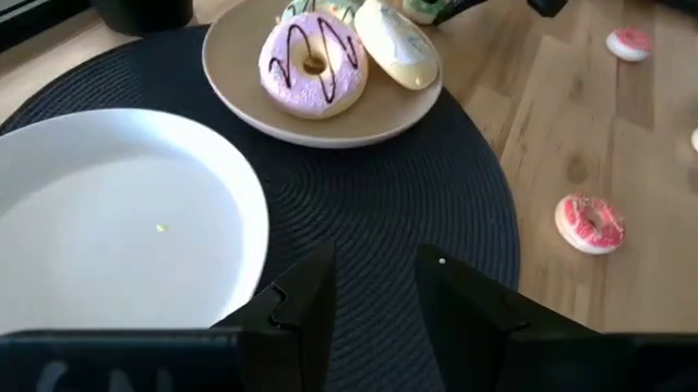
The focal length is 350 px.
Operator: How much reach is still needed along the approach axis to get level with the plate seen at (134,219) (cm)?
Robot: 11.3 cm
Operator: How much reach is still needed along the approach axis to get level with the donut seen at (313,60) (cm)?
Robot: 20.4 cm
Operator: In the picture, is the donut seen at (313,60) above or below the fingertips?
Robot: above
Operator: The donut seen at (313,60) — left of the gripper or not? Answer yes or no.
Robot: yes
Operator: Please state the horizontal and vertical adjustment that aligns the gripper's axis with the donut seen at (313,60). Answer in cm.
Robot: left: 4.1 cm and up: 6.4 cm
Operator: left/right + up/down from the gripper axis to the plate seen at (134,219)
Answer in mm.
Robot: left: 152 mm and down: 35 mm
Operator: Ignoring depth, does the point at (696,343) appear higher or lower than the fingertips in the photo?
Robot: lower
